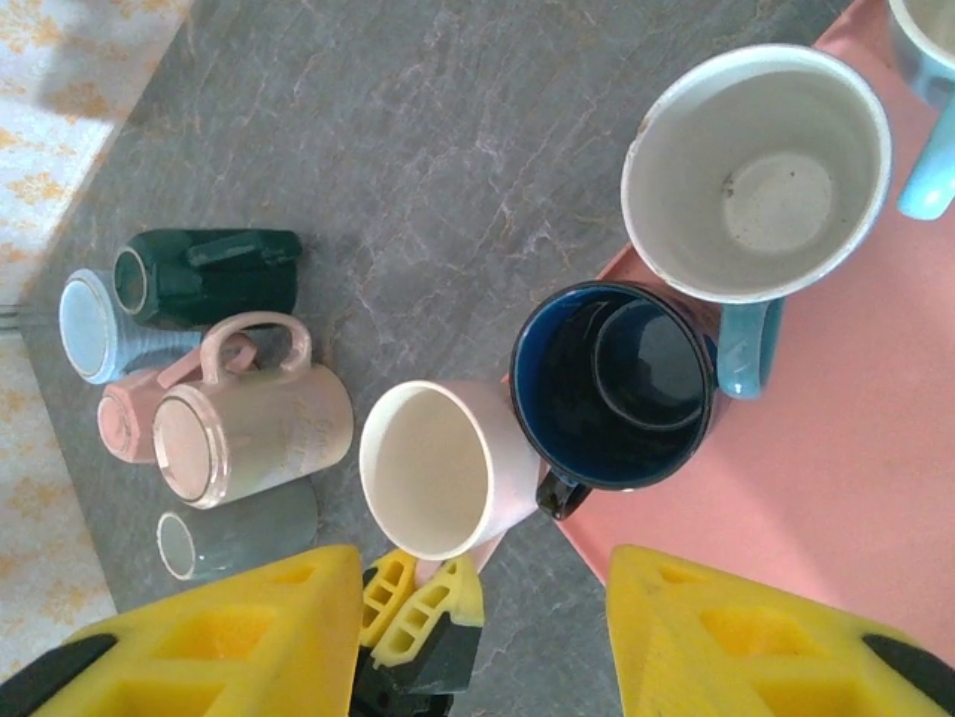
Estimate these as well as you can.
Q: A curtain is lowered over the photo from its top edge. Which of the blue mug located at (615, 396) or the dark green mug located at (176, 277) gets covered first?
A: the dark green mug
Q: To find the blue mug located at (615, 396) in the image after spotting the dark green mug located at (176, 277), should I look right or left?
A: right
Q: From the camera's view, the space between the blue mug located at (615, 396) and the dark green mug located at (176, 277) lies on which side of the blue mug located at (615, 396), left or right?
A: left
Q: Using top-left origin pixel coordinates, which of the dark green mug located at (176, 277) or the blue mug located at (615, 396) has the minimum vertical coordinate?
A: the dark green mug
